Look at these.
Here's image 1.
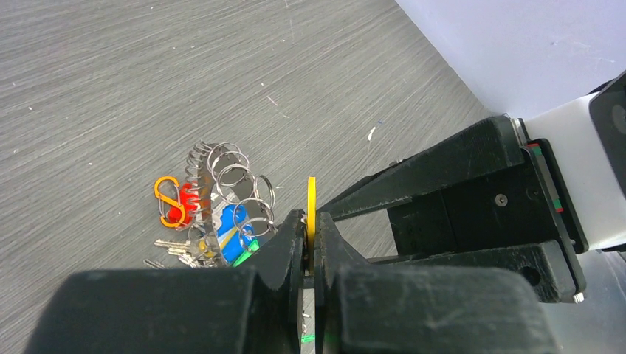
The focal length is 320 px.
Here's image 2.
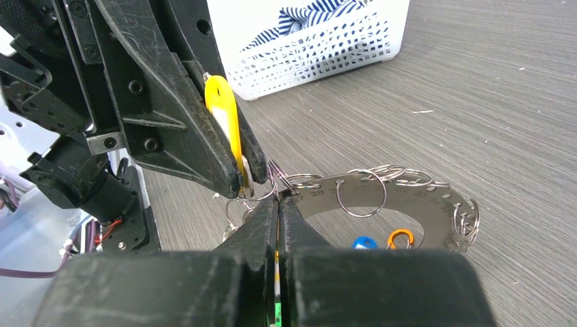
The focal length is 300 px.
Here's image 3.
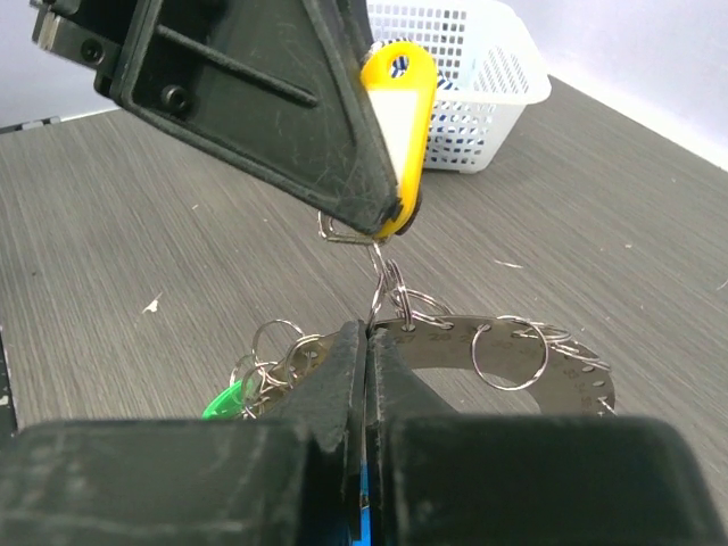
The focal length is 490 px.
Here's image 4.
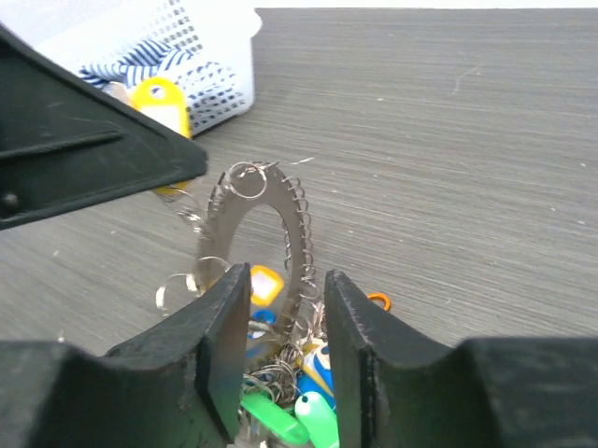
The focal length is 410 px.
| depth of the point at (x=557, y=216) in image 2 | 23.9 centimetres |
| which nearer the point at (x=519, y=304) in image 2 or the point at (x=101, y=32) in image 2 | the point at (x=101, y=32) in image 2 |
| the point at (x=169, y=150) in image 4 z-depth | 16.3 centimetres |
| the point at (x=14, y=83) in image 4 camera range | 13.8 centimetres |
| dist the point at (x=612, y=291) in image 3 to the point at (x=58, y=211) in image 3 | 49.4 centimetres |
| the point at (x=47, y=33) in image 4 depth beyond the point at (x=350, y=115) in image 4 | 16.9 centimetres |
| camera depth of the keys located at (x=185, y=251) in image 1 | 29.4 centimetres |
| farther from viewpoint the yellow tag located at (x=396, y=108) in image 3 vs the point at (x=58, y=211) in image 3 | the point at (x=58, y=211) in image 3 |
